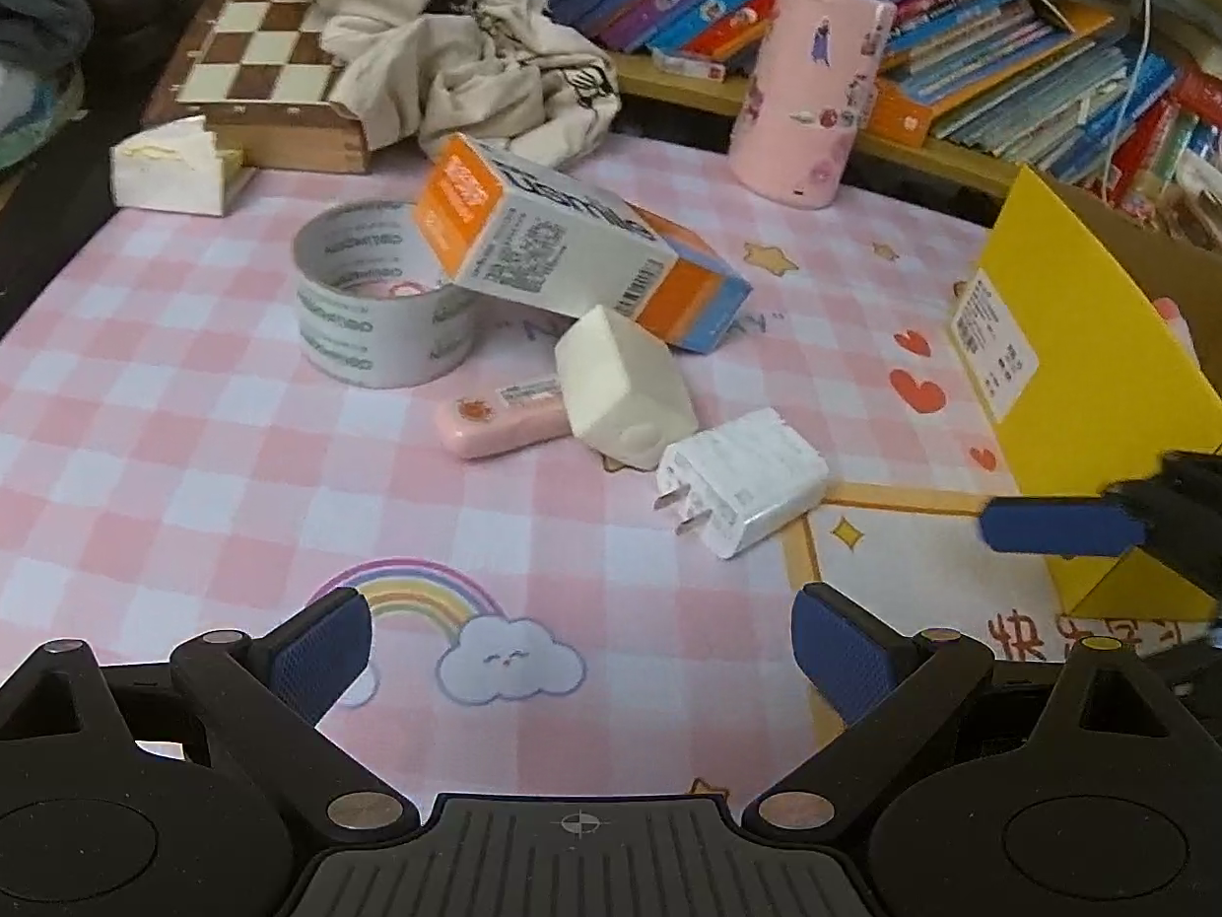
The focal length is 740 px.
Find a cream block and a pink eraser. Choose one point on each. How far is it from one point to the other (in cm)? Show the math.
Cream block: at (627, 390), depth ~ 25.5 cm
Pink eraser: at (501, 417), depth ~ 26.3 cm
Offset in the image plane ~ 4.6 cm
Depth offset = 26.3 - 25.5 = 0.8 cm
Total distance = sqrt(offset in the image plane**2 + depth offset**2) = sqrt(4.6**2 + 0.8**2) = 4.7 cm
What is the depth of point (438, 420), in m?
0.262
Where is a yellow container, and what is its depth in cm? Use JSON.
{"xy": [1085, 368], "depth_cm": 27.6}
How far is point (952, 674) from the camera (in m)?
0.082
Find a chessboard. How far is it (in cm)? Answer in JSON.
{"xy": [257, 62], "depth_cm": 38.1}
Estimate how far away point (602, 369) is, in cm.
26.5
